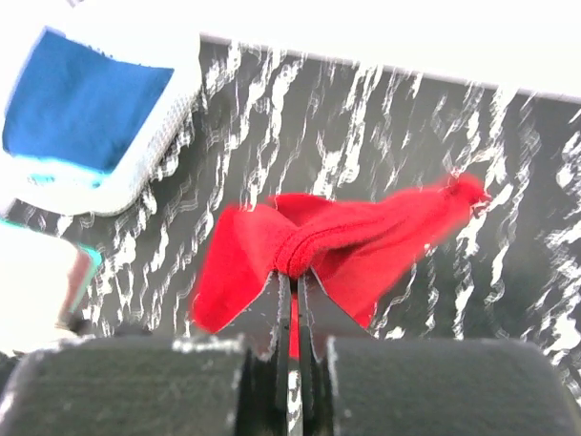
Which is the far one, the spot at pixel <193, 139> or the spot at pixel <251, 328>? Reply in plain English.
Given the spot at pixel <193, 139> and the spot at pixel <251, 328>, the farther one from the lens is the spot at pixel <193, 139>.
Which is the far one, the spot at pixel <82, 172> or the spot at pixel <319, 70>? Reply in plain English.
Given the spot at pixel <82, 172> and the spot at pixel <319, 70>, the farther one from the lens is the spot at pixel <319, 70>.
Which is the far one, the spot at pixel <192, 144> or the spot at pixel <6, 426>? Reply in plain English.
Given the spot at pixel <192, 144> and the spot at pixel <6, 426>, the farther one from the lens is the spot at pixel <192, 144>.
what's the real distance the spot at pixel <82, 172> to the spot at pixel <192, 144>
No need to be exact. Reply in plain English.
Measured in 3D, the distance from the spot at pixel <82, 172> to the spot at pixel <192, 144> is 17 cm.
